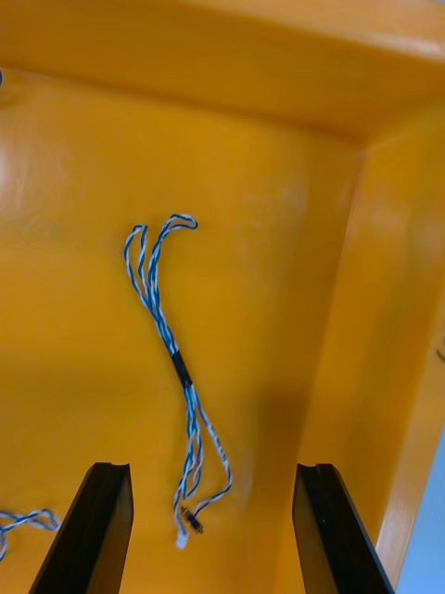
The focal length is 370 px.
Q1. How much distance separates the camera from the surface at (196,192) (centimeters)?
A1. 16.3 centimeters

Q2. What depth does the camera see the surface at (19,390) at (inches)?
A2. 6.7 inches

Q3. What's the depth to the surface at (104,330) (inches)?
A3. 6.7 inches

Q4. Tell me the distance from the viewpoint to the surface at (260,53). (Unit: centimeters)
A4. 11.4 centimeters

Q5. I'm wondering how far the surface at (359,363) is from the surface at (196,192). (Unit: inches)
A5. 4.2 inches

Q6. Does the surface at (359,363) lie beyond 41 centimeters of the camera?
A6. no

